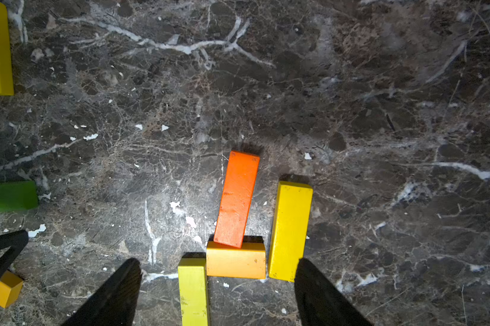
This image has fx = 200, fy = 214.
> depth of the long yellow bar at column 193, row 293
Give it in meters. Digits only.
0.212
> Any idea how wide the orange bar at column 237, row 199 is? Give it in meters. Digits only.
0.029
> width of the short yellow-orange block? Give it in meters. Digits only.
0.029
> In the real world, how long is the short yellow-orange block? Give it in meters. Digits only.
0.059
